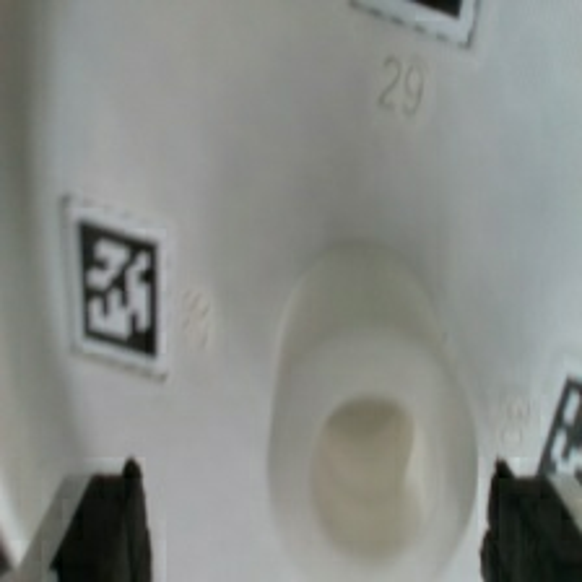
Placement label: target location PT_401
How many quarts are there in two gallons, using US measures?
There are eight quarts in two US gallons.
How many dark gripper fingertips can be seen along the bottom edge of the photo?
Two dark gripper fingertips can be seen.
Guess how far point column 144, row 149 is from the lens. In meters, please. Just the number.
0.098
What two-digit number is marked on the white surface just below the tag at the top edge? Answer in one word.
29
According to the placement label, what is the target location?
The target location is PT_401.
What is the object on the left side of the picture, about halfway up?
It is a square black-and-white patterned marker with a white border.
